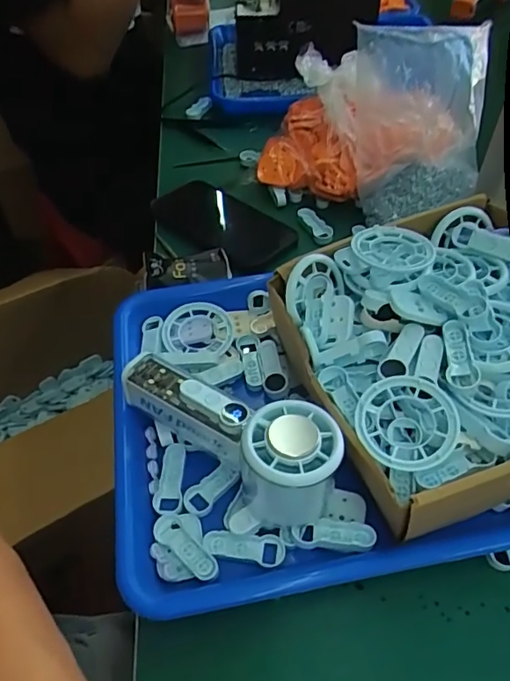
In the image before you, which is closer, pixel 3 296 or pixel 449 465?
pixel 449 465

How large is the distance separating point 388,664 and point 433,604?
43 mm

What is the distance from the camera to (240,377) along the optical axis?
15.94 inches

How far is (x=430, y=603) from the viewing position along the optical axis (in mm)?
313

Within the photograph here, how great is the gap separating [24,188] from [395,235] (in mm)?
1074

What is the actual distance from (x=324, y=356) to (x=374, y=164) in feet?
0.766

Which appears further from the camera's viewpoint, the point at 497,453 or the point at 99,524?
the point at 99,524

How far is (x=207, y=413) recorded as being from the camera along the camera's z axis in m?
0.330

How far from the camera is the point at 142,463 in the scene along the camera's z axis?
0.363m

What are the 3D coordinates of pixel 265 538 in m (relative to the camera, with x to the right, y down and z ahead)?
(0.007, 0.124, 0.333)

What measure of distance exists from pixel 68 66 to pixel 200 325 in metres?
0.493

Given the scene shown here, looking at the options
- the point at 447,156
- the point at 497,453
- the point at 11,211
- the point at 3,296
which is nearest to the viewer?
the point at 497,453

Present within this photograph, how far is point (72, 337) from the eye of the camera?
34.14 inches

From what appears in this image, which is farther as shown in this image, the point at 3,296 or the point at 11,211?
the point at 11,211

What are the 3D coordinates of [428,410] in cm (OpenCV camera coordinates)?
(10.3, 4.1, 31.4)

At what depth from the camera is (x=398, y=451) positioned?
0.981 feet

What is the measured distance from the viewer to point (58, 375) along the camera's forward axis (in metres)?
0.888

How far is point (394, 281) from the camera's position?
0.359m

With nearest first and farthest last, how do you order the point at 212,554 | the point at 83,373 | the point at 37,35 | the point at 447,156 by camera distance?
1. the point at 212,554
2. the point at 447,156
3. the point at 37,35
4. the point at 83,373

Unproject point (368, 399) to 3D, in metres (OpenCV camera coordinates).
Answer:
(0.068, 0.035, 0.315)

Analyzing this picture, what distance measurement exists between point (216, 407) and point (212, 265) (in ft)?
0.571

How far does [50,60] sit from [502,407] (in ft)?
2.293

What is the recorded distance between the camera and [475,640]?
0.302m
